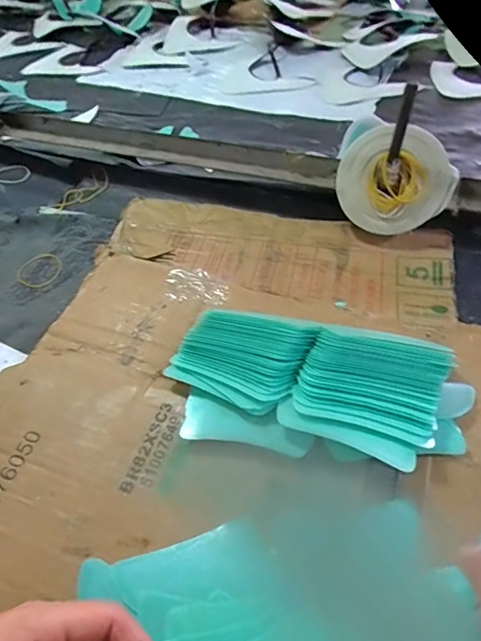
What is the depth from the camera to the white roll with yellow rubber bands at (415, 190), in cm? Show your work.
Opposite edges: (335, 178), (460, 178)
Real size across the line of sight ≈ 14.5 cm
Apparent size = 460 − 335 = 125 px
Focal length ≈ 440 px
Depth = focal length × real size ÷ apparent size = 440 × 14.5 ÷ 125 = 51.0 cm
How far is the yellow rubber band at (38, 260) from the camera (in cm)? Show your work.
Opposite edges: (17, 271), (61, 271)
Real size across the line of sight ≈ 5.4 cm
Apparent size = 61 − 17 = 44 px
Depth = focal length × real size ÷ apparent size = 440 × 5.4 ÷ 44 = 54.0 cm
